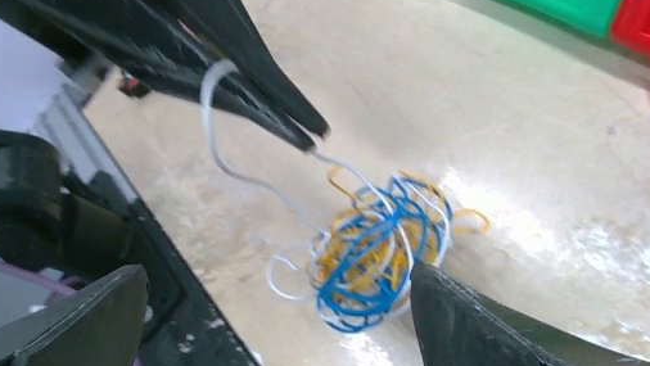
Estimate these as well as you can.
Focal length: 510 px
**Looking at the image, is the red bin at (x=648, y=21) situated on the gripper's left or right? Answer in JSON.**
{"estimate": "right"}

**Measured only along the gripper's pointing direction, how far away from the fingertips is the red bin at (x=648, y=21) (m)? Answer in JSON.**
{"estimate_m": 0.140}

